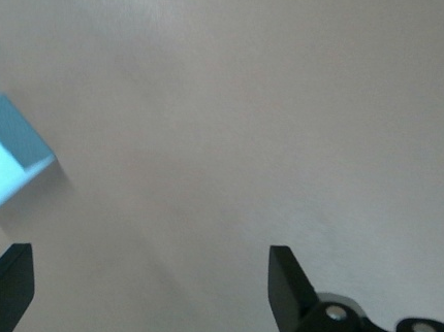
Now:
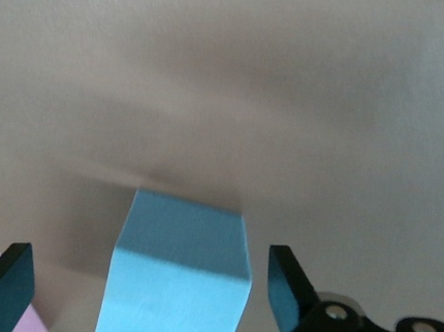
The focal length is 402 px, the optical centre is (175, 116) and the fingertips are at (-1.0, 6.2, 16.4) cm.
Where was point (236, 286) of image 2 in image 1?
[17, 166]
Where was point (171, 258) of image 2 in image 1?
out of view
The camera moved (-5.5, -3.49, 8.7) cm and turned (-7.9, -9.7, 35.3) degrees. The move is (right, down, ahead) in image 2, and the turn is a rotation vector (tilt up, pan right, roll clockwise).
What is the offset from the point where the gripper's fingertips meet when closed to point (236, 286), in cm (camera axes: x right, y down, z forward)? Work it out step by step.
Same point in image 1: (17, 166)
Lens distortion: small
Corrected for the turn = (17, 166) rotated by (7.9, 9.7, -35.3) degrees = (127, 170)
Disparity in y = 170 - 286 = -116 px
Pixels from centre = 170 - 116 = 54 px
Depth = (focal length × move down - pixels from centre × move ahead) / disparity = (402 × (-3.49) - 54 × 8.7) / (-116) = (-1402.98 - 469.8) / (-116) = -1872.78 / (-116) = 16.1 cm
Right of the camera = (x - centre x) × depth / focal length = (236 - 175) × 16.1 / 402 = 2.4 cm
Down from the camera = (y - centre y) × depth / focal length = (286 - 116) × 16.1 / 402 = 6.8 cm
From the fingertips = (right, down, depth) - fingertips = (2.4, 6.8, 16.1) - (-1.0, 6.2, 16.4) = (3.4, 0.6, -0.3) cm
Between the fingers? maybe
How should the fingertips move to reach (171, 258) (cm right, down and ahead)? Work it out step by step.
Same point in image 1: out of view, so can't triangulate
Estimated depth ≈ 16.7 cm
Right of the camera = (x - centre x) × depth / focal length = (171 - 175) × 16.7 / 402 = -0.2 cm
Down from the camera = (y - centre y) × depth / focal length = (258 - 116) × 16.7 / 402 = 5.9 cm
From the fingertips = (right, down, depth) - fingertips = (-0.2, 5.9, 16.7) - (-1.0, 6.2, 16.4) = (0.8, -0.3, 0.3) cm
Between the fingers? yes
